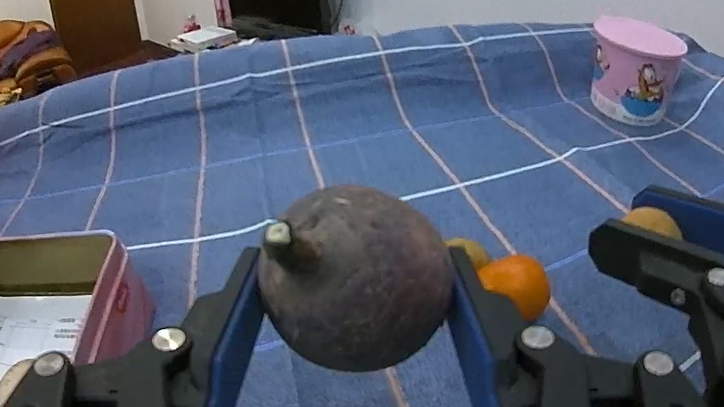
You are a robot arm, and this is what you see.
Query: Let's figure out how wide the dark purple fruit at (356, 275) is. [centimetres] Digits only.
Result: 4.6
Query: Is the dark purple fruit at (356, 275) nearer the camera than the pink tin at (641, 56), or is it the reverse?
Result: dark purple fruit
